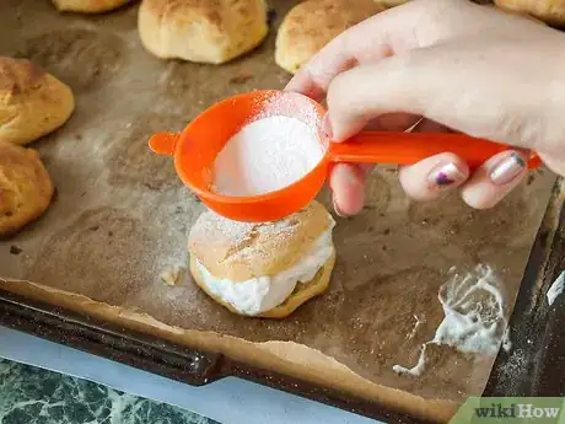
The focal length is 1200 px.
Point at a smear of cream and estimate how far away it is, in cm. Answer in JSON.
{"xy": [468, 317], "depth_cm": 60.9}
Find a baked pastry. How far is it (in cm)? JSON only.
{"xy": [263, 261], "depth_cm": 60.2}
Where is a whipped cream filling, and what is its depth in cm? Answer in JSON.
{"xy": [269, 284], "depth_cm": 60.5}
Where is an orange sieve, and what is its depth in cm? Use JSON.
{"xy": [303, 189], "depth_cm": 52.6}
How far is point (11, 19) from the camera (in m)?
0.782
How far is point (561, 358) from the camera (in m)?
0.579
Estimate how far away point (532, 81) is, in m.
0.461
